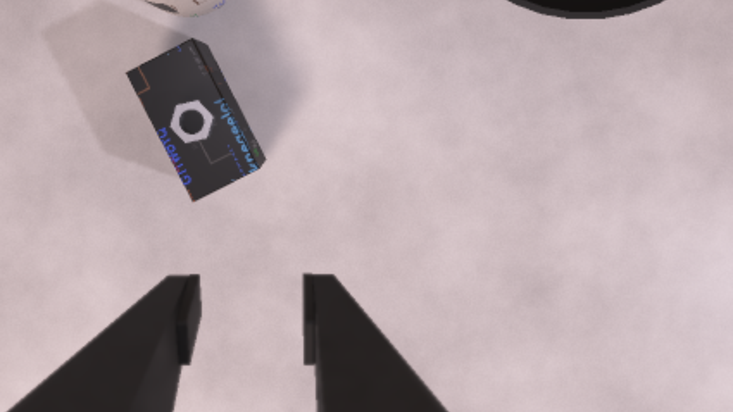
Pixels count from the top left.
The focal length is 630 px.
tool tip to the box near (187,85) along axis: 13.7 centimetres
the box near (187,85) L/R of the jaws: left
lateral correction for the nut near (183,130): left
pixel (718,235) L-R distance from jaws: right 21.5 centimetres
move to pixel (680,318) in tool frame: right 19.9 centimetres, down 10.6 centimetres, forward 14.0 centimetres
